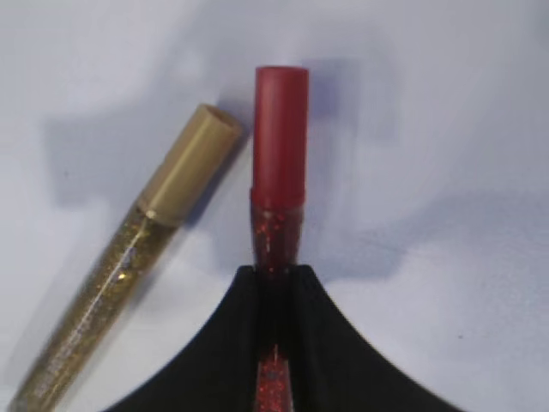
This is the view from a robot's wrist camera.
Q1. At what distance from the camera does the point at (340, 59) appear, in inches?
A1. The point at (340, 59) sits about 4.2 in away.

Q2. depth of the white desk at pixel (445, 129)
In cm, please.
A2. The white desk at pixel (445, 129) sits about 11.1 cm away.

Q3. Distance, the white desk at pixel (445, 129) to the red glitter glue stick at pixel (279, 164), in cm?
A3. Best guess: 4.7 cm.

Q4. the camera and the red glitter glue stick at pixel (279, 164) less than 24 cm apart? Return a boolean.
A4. true

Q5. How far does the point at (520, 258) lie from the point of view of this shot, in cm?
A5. About 12.3 cm.

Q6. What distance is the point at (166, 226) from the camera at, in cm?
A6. Roughly 11.5 cm from the viewpoint.

